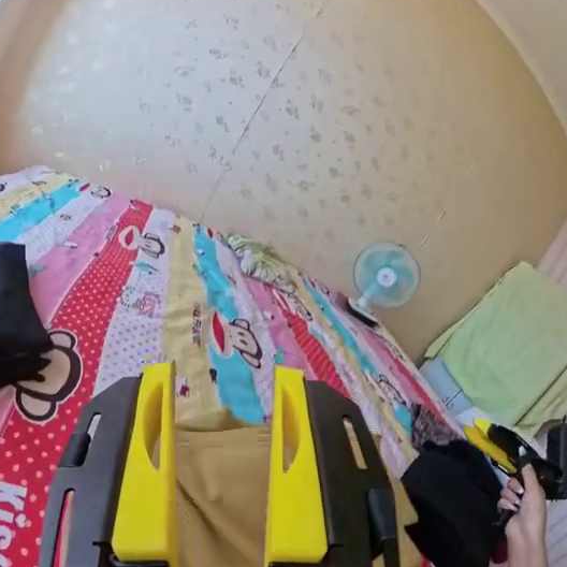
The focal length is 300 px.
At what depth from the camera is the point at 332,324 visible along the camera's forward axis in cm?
138.8

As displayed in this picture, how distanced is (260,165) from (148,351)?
4.437 feet

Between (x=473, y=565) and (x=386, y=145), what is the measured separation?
6.296ft

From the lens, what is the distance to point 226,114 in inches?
59.13

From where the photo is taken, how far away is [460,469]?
0.641 meters

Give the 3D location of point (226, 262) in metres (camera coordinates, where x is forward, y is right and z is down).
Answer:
(1.330, -0.246, -0.095)

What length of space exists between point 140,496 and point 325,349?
1.023 metres

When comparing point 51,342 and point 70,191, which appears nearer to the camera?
point 51,342

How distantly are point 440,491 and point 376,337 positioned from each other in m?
1.114

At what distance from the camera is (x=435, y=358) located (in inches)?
91.82

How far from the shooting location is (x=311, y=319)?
1281 mm

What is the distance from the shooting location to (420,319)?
2290 millimetres

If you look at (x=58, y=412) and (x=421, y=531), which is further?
(x=421, y=531)

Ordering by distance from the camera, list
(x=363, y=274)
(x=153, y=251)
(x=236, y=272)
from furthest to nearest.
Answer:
(x=363, y=274) → (x=236, y=272) → (x=153, y=251)

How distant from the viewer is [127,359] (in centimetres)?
48.4

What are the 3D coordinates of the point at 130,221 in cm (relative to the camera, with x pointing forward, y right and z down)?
(117.6, -61.6, -28.7)

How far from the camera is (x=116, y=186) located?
58.57 inches

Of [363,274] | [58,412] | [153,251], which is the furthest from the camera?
[363,274]

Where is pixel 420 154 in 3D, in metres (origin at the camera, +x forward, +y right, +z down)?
(1.787, 0.851, -0.836)

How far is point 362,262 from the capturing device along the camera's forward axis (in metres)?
1.766

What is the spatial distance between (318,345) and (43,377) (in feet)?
2.828

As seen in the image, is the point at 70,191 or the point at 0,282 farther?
the point at 70,191

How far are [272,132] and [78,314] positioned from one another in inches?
55.65
